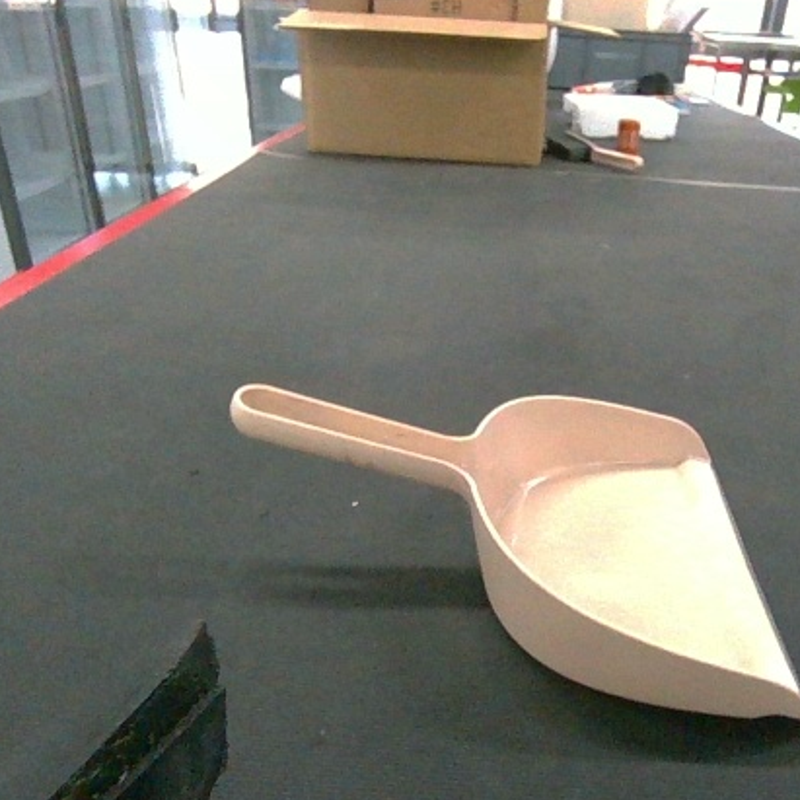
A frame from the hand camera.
depth from camera for the handle at 302,423
Measure in millimeters. Number only.
377
How long would the handle at 302,423 be if I held it up to a ruler in millimeters? Number only.
119
